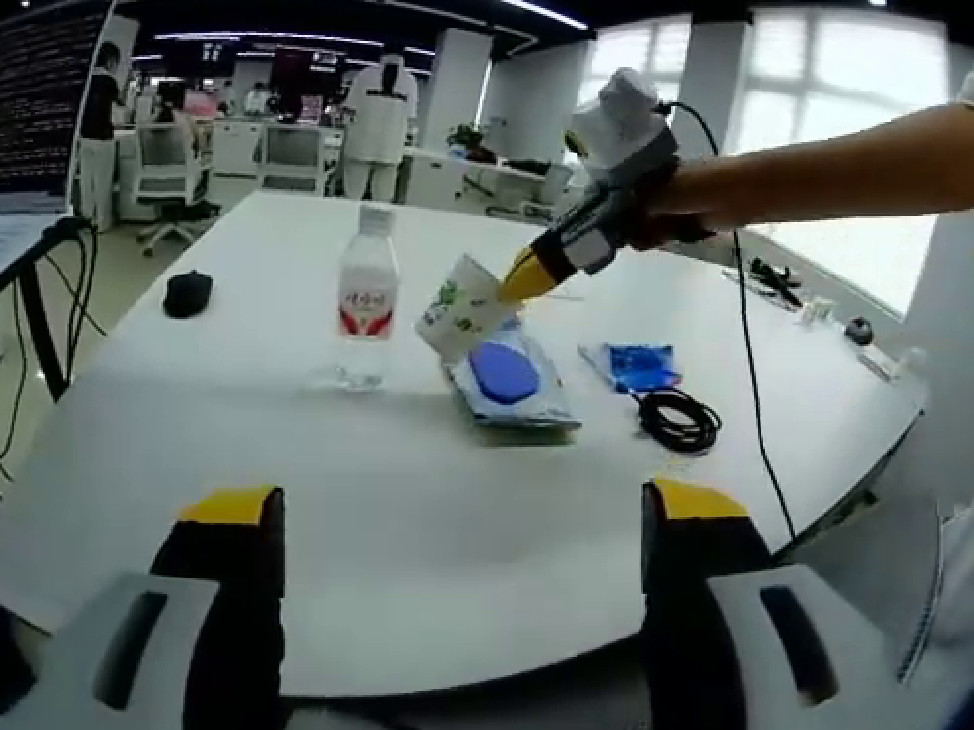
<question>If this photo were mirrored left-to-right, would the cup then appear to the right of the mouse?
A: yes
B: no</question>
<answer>B</answer>
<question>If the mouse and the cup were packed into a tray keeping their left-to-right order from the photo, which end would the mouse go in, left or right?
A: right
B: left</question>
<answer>B</answer>
